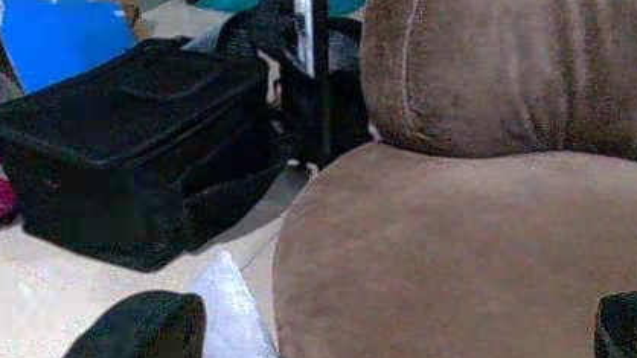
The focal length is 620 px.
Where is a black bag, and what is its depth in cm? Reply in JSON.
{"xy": [134, 159], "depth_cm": 97.2}
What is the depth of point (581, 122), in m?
0.695
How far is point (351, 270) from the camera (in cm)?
54.2
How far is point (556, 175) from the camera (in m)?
0.658
